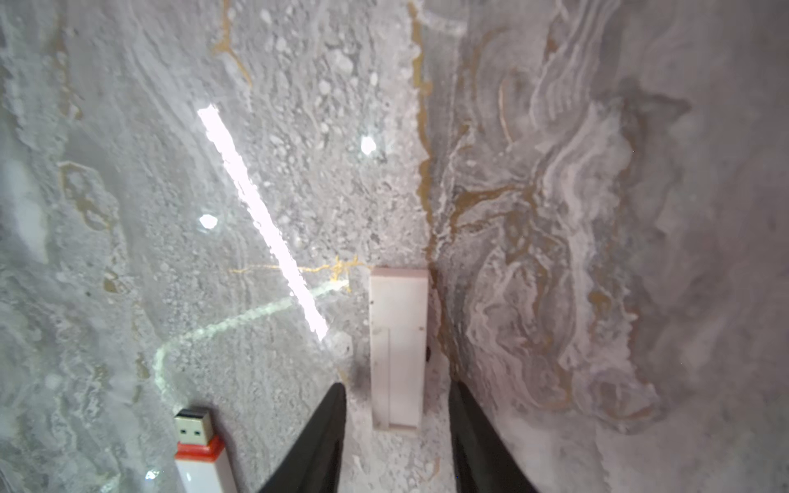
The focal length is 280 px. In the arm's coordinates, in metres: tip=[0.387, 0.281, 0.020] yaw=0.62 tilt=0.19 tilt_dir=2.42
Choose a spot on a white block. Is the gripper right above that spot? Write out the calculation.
White block: pixel (398, 413)
Spot straight below the gripper: (396, 399)
Offset right in the image ≈ 0.000 m
Offset up in the image ≈ -0.006 m
Image right, in the arm's axes = (cos(yaw), sin(yaw)) = (cos(0.62), sin(0.62)) = (0.814, 0.581)
Image up, in the arm's axes = (-sin(yaw), cos(yaw)) = (-0.581, 0.814)
Move = offset right * image right + offset up * image up = 0.000 * (0.814, 0.581) + (-0.006) * (-0.581, 0.814) = (0.003, -0.005) m
New position = tip + move = (0.387, 0.281) + (0.003, -0.005) = (0.390, 0.276) m
Length of the move = sqrt(0.003^2 + (-0.005)^2) = 0.006 m
Lined up (within 0.02 m)? 0.006 < 0.02, so yes
